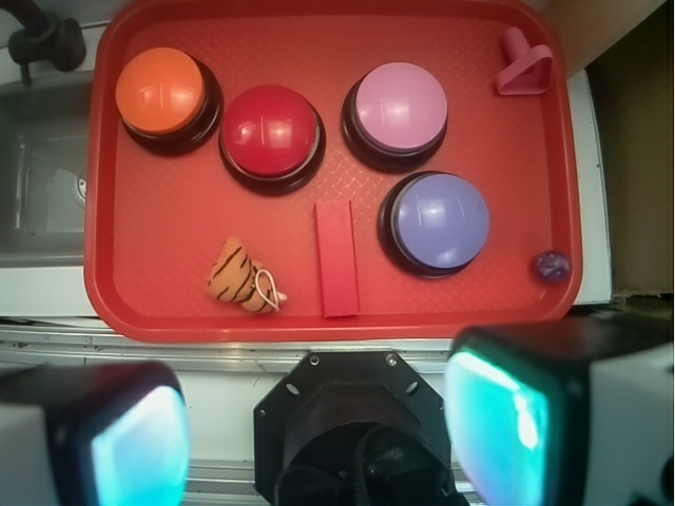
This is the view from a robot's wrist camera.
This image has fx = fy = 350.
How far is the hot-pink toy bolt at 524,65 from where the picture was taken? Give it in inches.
10.7 inches
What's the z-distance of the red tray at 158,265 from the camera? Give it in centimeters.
29.3 centimeters
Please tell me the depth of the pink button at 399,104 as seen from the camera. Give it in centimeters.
26.7 centimeters
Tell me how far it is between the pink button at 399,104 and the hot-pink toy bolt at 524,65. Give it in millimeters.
115 millimeters
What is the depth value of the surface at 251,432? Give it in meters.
0.290 meters
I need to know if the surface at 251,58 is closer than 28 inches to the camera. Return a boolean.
True
